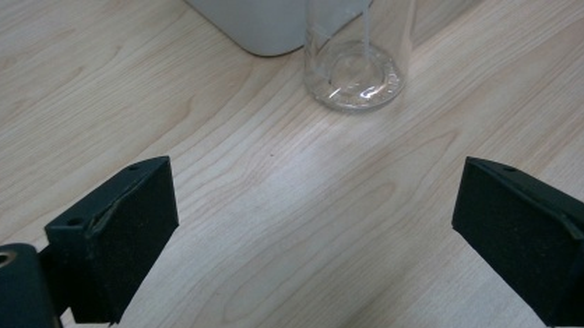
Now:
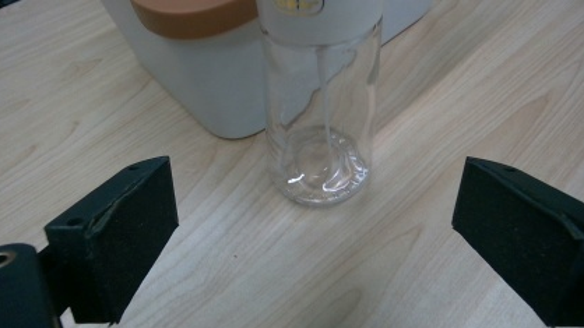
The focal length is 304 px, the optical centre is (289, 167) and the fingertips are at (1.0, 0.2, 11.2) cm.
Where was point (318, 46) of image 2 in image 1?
out of view
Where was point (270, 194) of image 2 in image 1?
[305, 103]
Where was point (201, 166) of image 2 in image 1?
[238, 81]
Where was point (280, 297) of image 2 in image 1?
[315, 189]
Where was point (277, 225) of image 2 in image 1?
[312, 129]
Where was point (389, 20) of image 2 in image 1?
out of view
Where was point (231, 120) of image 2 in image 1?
[270, 38]
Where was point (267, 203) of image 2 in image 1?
[303, 110]
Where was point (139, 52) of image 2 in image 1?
out of view
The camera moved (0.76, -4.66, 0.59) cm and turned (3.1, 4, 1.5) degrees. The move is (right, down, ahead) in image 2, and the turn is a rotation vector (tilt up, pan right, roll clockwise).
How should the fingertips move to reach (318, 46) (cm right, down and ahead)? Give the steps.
In image 1: out of view, so can't triangulate
Estimated depth ≈ 12.7 cm
Right of the camera = (x - centre x) · depth / focal length = (318 - 289) · 12.7 / 304 = 1.2 cm
Down from the camera = (y - centre y) · depth / focal length = (46 - 167) · 12.7 / 304 = -5.1 cm
Offset = (right, down, depth) - fingertips = (1.2, -5.1, 12.7) - (1.0, 0.2, 11.2) = (0.2, -5.3, 1.5) cm
If I closed now, would that point be between the fingertips? no
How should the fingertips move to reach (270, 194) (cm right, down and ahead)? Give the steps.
In image 1: (305, 103)
Lens distortion: small
With the camera's turn undone = (305, 103) rotated by (-3.1, -4, -1.5) degrees = (282, 120)
Parallax in y = 120 - 194 = -74 px
Pixels from centre = 120 - 167 = -47 px
Depth = (focal length · move down - pixels from centre · move ahead) / parallax = (304 · (-4.66) - (-47) · 0.59) / (-74) = (-1416.64 - (-27.73)) / (-74) = -1388.91 / (-74) = 18.8 cm
Right of the camera = (x - centre x) · depth / focal length = (270 - 289) · 18.8 / 304 = -1.2 cm
Down from the camera = (y - centre y) · depth / focal length = (194 - 167) · 18.8 / 304 = 1.7 cm
Offset = (right, down, depth) - fingertips = (-1.2, 1.7, 18.8) - (1.0, 0.2, 11.2) = (-2.2, 1.5, 7.6) cm
If I closed now, would that point be between the fingertips? no
